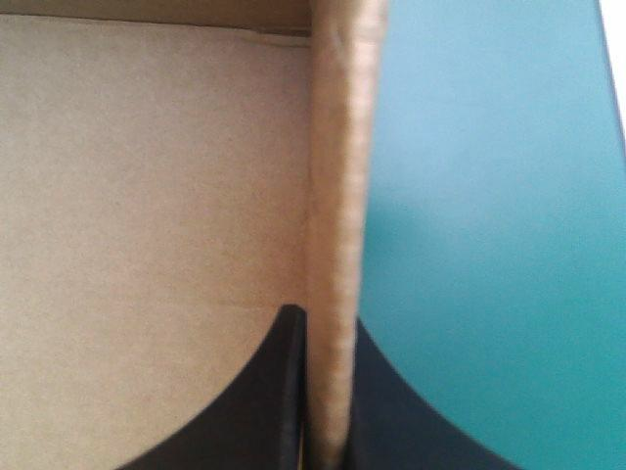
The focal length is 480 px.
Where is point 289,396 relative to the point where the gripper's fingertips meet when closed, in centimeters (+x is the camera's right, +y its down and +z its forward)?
(-0.5, -0.2, -4.3)

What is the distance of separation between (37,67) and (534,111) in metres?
0.167

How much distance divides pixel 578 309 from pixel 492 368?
0.127 ft

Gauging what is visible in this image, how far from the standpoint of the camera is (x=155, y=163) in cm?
16.2

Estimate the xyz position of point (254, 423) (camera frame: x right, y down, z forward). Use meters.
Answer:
(-0.008, 0.030, 0.070)

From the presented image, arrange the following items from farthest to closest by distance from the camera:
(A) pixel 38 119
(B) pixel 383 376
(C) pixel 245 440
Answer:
1. (A) pixel 38 119
2. (B) pixel 383 376
3. (C) pixel 245 440

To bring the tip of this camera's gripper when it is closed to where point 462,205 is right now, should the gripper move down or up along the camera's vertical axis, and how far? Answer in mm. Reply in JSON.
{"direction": "up", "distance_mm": 35}

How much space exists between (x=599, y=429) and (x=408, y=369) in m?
0.081

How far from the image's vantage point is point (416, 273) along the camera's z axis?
17.8 centimetres

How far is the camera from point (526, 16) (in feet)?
0.540

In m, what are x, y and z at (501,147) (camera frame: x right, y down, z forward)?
(0.067, -0.023, 0.172)

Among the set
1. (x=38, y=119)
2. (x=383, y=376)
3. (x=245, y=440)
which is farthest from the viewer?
(x=38, y=119)

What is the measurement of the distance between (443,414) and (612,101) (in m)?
0.130

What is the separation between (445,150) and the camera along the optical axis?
171 millimetres

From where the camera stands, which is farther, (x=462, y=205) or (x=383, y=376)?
(x=462, y=205)

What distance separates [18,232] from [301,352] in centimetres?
12.3

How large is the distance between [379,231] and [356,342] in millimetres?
81

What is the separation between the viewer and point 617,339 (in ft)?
0.609

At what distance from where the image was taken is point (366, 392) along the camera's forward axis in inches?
3.16

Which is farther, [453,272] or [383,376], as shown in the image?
[453,272]

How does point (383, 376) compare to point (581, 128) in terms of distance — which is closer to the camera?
point (383, 376)

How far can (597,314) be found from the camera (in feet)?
0.602

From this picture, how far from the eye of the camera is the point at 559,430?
19.1cm

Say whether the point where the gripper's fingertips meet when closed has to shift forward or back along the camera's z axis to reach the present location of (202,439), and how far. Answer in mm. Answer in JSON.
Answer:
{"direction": "back", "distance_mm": 57}

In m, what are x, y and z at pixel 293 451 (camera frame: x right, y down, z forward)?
(-0.002, 0.031, 0.062)

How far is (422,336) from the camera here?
0.182 m

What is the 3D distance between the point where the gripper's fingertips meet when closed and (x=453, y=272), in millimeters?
76
